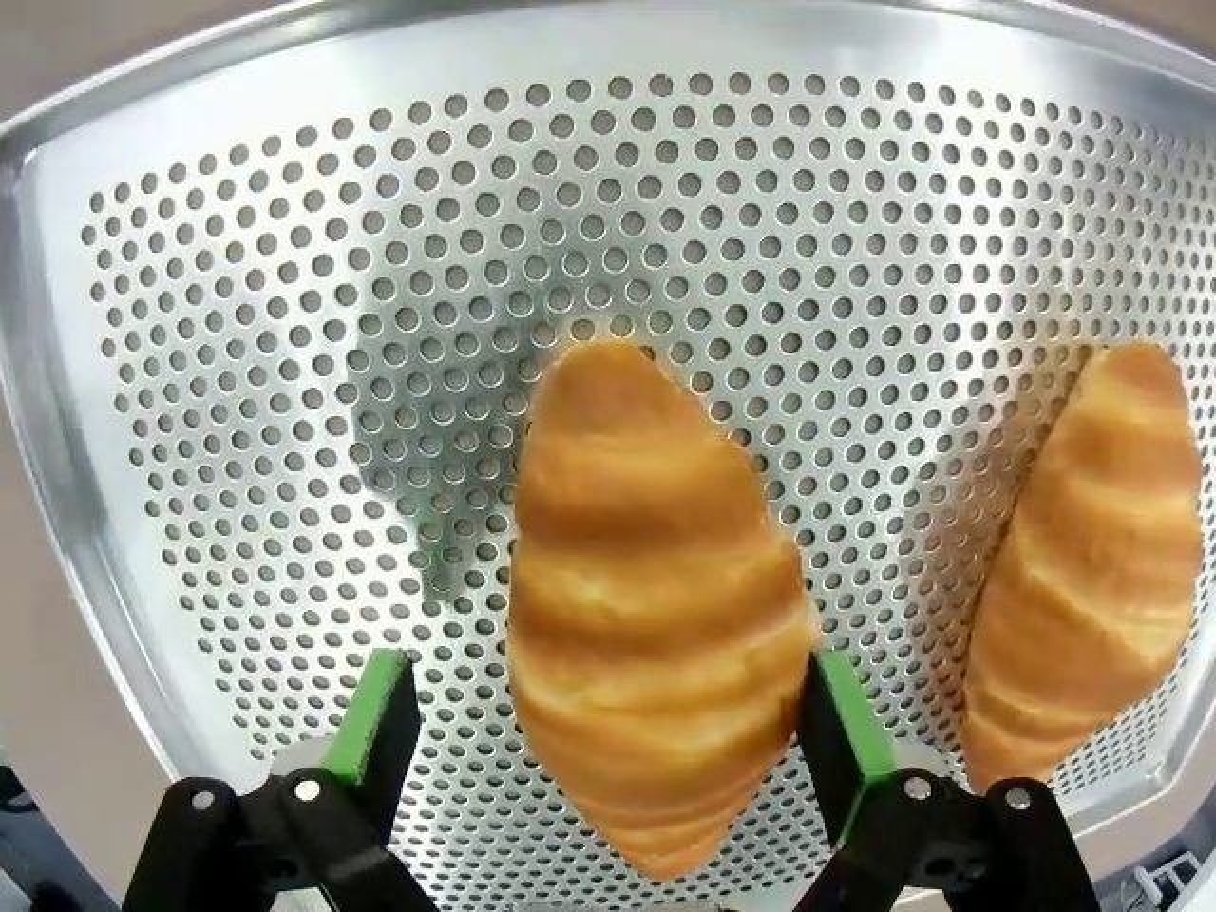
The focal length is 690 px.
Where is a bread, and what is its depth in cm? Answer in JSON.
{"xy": [660, 637], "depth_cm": 12.0}
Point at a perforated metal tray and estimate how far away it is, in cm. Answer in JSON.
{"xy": [310, 242], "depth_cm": 12.9}
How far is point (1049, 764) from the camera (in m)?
0.16
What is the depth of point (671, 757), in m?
0.12
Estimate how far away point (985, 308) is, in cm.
14.4
